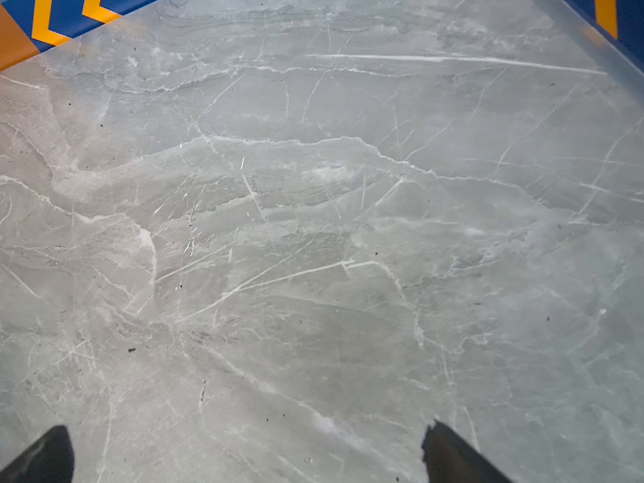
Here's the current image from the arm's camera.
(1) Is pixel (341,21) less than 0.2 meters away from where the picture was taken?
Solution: No
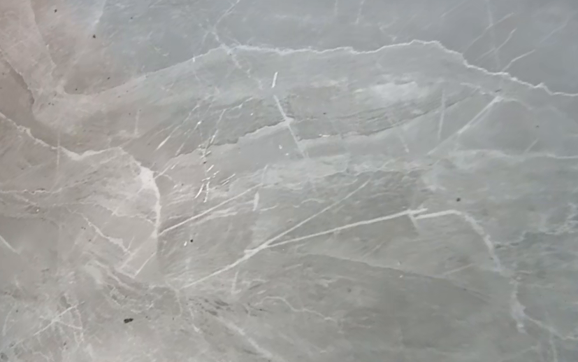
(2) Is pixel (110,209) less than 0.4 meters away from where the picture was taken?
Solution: Yes
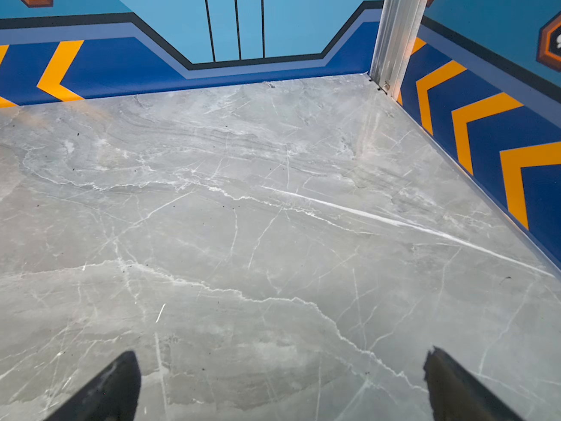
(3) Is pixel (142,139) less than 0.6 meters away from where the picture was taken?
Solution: Yes
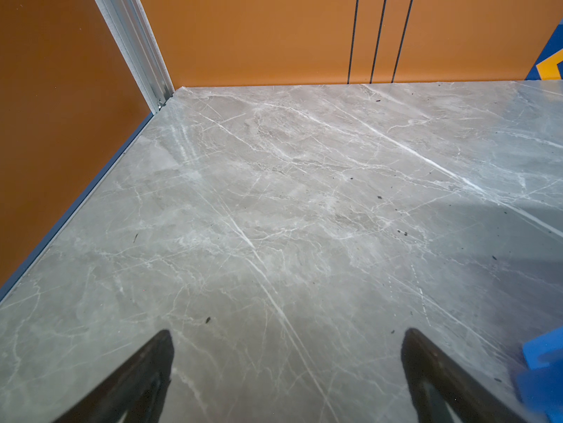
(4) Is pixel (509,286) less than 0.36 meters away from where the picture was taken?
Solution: Yes
